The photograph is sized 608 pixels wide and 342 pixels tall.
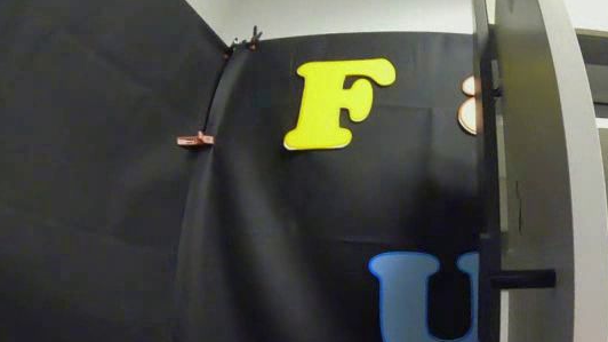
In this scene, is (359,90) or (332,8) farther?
(332,8)

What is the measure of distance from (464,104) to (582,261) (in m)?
0.95

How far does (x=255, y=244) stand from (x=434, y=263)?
460 millimetres

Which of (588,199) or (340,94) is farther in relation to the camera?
(340,94)

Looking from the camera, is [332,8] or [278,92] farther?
[332,8]

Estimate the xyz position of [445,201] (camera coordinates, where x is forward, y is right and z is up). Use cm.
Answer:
(86.6, 35.3, -8.5)

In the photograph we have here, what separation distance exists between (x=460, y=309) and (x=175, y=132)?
877mm

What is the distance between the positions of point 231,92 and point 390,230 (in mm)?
654

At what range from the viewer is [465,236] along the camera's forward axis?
0.82 m

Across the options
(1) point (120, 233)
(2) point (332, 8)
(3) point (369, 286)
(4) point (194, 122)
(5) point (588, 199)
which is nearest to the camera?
(5) point (588, 199)

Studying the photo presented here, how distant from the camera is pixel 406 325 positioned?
0.79 m

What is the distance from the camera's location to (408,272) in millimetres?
832

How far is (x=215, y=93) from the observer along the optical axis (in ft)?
3.50

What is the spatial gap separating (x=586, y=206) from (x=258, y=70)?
3.617ft

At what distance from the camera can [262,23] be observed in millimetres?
1392

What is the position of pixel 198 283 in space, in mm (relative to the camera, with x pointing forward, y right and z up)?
(888, -291, -304)

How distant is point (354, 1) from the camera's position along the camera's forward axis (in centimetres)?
130.3

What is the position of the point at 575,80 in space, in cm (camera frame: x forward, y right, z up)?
(12.1, 10.9, 5.0)

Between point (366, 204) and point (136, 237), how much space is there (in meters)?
0.57

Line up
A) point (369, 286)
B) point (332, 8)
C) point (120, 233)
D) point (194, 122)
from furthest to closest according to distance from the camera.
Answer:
point (332, 8) → point (194, 122) → point (369, 286) → point (120, 233)

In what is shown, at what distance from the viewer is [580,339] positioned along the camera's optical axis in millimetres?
87

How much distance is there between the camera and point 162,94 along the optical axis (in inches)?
33.57

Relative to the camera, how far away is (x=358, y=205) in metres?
0.91
